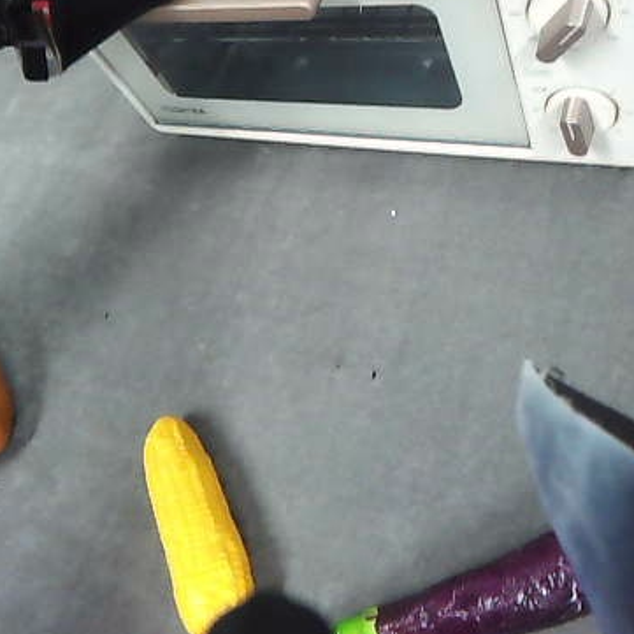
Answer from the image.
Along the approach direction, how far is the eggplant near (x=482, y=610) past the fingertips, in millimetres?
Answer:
175
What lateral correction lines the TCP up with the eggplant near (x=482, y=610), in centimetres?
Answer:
right by 10.8
